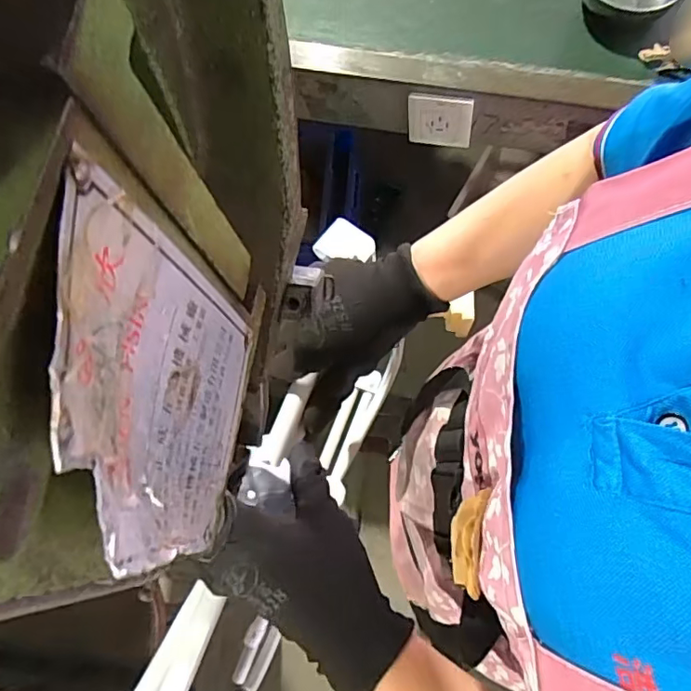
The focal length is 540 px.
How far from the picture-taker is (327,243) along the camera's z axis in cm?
44.0

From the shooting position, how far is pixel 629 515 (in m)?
0.182

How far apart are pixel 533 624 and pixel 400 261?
0.251 m

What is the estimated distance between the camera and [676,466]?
171 mm

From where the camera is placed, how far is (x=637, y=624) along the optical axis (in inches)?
6.77

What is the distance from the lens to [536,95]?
2.167ft

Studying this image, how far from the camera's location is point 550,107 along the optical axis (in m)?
0.667

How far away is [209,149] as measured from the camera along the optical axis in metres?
0.194

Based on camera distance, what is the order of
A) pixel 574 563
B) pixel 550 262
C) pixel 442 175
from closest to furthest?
pixel 574 563
pixel 550 262
pixel 442 175

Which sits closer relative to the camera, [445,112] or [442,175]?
[445,112]

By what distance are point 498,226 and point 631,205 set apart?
0.162m

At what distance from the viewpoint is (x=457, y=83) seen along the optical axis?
680 millimetres

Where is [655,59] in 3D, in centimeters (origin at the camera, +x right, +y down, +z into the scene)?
(41.3, -37.9, 66.3)

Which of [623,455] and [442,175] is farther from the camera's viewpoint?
[442,175]

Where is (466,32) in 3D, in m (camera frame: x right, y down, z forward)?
(0.168, -0.428, 0.705)

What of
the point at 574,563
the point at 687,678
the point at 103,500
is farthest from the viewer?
the point at 574,563

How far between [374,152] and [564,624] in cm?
147.3

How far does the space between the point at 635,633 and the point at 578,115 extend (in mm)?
664

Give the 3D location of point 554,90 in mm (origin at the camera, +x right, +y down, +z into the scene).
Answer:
(270, -327, 654)

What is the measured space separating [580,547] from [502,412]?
84 mm

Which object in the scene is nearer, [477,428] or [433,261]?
[477,428]

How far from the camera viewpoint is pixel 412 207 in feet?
5.612

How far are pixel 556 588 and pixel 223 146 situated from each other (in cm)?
20.2
